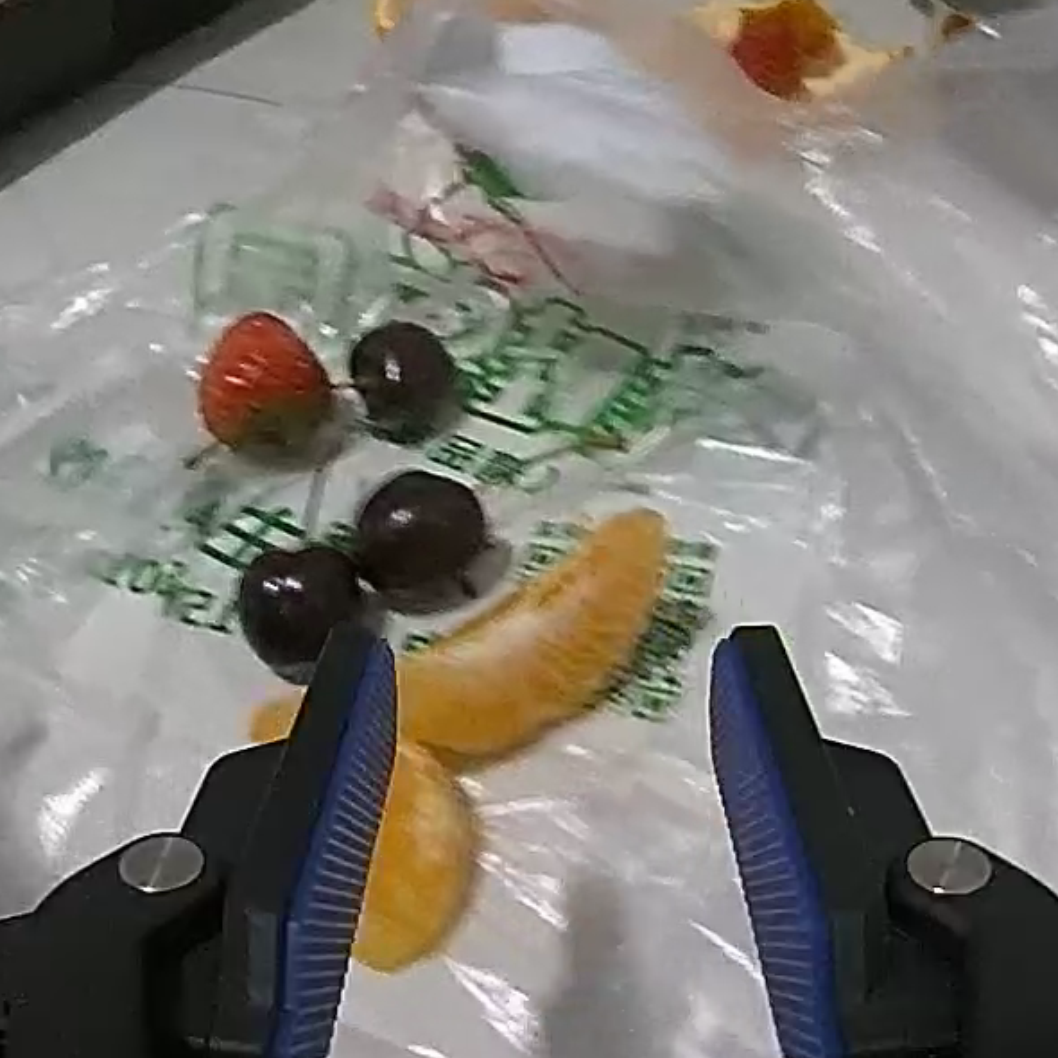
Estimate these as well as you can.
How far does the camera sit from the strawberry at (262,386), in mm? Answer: about 260 mm
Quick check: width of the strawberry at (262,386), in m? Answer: about 0.03 m
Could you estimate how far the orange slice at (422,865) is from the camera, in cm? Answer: about 17 cm
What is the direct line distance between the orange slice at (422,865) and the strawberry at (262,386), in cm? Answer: about 13 cm
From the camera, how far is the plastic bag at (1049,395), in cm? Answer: about 18 cm
